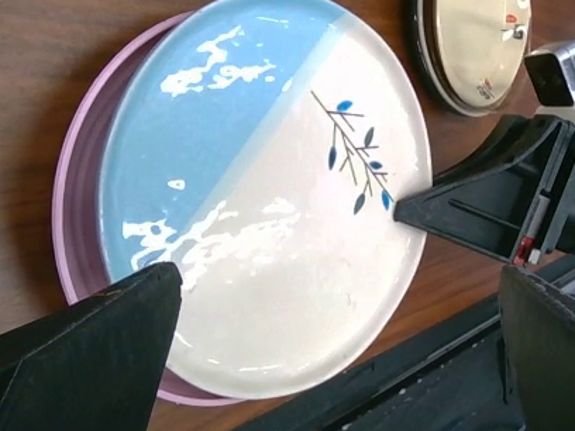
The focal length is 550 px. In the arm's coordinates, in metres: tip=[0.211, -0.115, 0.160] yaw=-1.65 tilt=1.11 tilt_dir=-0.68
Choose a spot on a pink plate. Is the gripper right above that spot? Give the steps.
Pink plate: pixel (75, 228)
Where the gripper would land: (139, 238)
Gap right in the picture ≈ -0.018 m
Gap up in the picture ≈ 0.004 m
Picture right, in the arm's axes = (cos(yaw), sin(yaw)) = (cos(-1.65), sin(-1.65)) = (-0.079, -0.997)
Picture up, in the arm's axes = (-sin(yaw), cos(yaw)) = (0.997, -0.079)
Move = gap right · picture right + gap up · picture up = -0.018 · (-0.079, -0.997) + 0.004 · (0.997, -0.079) = (0.005, 0.018) m
Target = tip + move = (0.211, -0.115) + (0.005, 0.018) = (0.216, -0.097) m
Distance to move = √(0.005² + 0.018²) = 0.019 m
Lined up (within 0.02 m)? 0.019 < 0.02, so yes
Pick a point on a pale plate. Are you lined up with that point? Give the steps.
Pale plate: pixel (267, 144)
Where the gripper would land: (139, 238)
Gap right in the picture ≈ 0.066 m
Gap up in the picture ≈ 0.041 m
Picture right, in the arm's axes = (cos(yaw), sin(yaw)) = (cos(-1.65), sin(-1.65)) = (-0.079, -0.997)
Picture up, in the arm's axes = (-sin(yaw), cos(yaw)) = (0.997, -0.079)
Move = gap right · picture right + gap up · picture up = 0.066 · (-0.079, -0.997) + 0.041 · (0.997, -0.079) = (0.036, -0.069) m
Target = tip + move = (0.211, -0.115) + (0.036, -0.069) = (0.247, -0.184) m
Distance to move = √(0.036² + (-0.069)²) = 0.078 m
Lined up (within 0.02 m)? 0.078 ≥ 0.02, so no
